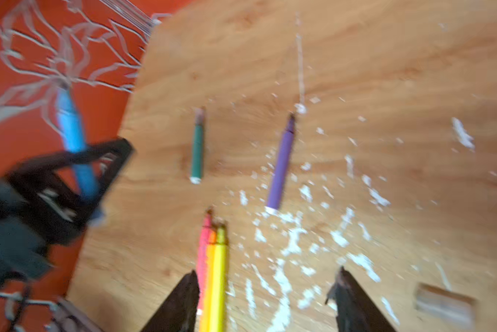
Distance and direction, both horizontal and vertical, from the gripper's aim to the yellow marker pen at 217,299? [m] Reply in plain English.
The end effector points straight at the yellow marker pen at 217,299 after shifting 0.058 meters left and 0.209 meters down.
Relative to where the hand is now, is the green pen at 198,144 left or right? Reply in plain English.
To line up with the green pen at 198,144, the gripper must shift left.
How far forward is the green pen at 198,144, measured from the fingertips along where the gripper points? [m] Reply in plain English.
In the pointing direction, the distance still to close between the jaws and the green pen at 198,144 is 0.322 meters.
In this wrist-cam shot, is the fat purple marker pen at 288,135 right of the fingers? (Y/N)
Y.
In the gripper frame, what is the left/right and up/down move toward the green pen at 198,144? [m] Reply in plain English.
To center the green pen at 198,144 on the tool axis, the gripper moves 0.115 meters left and 0.108 meters down.
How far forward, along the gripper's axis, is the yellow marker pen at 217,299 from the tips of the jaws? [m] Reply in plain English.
Only counting the approach direction, the yellow marker pen at 217,299 is forward of the fingertip plane by 0.128 meters.
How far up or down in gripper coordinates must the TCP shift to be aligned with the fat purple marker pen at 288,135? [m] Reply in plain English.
The up/down offset of the fat purple marker pen at 288,135 from the tool axis, in the gripper frame, is 0.049 meters down.
